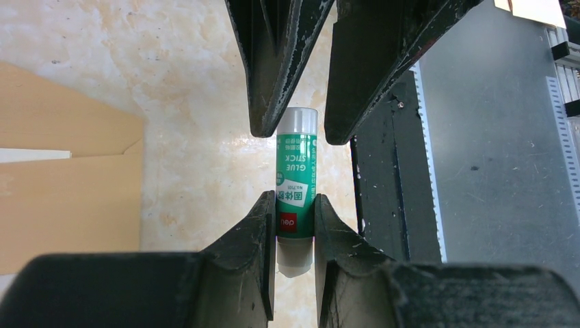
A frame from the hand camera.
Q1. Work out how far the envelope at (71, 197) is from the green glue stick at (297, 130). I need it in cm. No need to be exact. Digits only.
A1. 22

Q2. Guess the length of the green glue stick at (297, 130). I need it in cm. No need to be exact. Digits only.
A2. 8

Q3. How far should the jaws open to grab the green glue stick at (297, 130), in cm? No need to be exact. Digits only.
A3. 2

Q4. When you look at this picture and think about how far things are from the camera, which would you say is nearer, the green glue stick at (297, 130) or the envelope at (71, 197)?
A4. green glue stick

